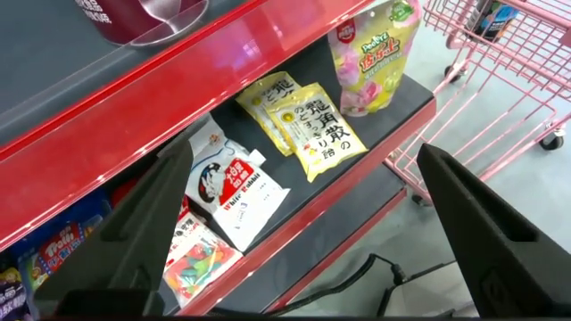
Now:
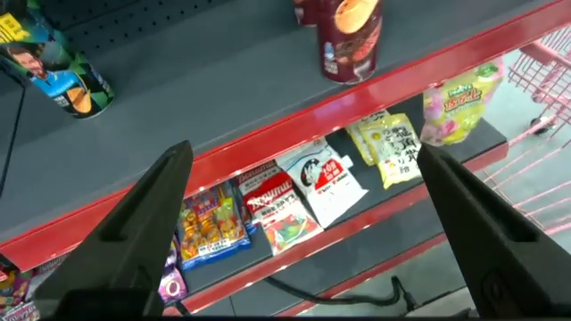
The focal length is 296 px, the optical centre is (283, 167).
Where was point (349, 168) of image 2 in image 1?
[261, 166]
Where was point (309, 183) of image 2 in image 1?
[211, 197]
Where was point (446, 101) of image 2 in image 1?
[361, 59]
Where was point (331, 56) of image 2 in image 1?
out of view
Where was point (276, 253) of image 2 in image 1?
[185, 302]
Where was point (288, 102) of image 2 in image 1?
[13, 104]
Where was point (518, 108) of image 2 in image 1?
[431, 57]
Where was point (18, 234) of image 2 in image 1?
out of view
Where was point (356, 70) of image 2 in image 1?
[149, 8]
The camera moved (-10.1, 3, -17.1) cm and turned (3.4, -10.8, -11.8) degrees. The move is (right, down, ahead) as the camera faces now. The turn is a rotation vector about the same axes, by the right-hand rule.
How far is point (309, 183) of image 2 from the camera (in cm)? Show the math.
In image 1: (211, 197)
Lens distortion: small
Without the rotation = (211, 197) rotated by (-3.4, 10.8, 11.8) degrees = (261, 204)
Shift in x = 261 - 309 = -48 px
Pixels from centre = 261 - 283 = -22 px
Depth = (focal length * move right - pixels from centre * move ahead) / shift = (296 * (-10.1) - (-22) * (-17.1)) / (-48) = (-2989.6 - 376.2) / (-48) = -3365.8 / (-48) = 70.1 cm
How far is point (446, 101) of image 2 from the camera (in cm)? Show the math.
In image 1: (361, 59)
Lens distortion: small
Without the rotation = (361, 59) rotated by (-3.4, 10.8, 11.8) degrees = (443, 96)
Shift in y = 96 - 101 = -5 px, too small to triangulate
Depth by eye ≈ 65.3 cm
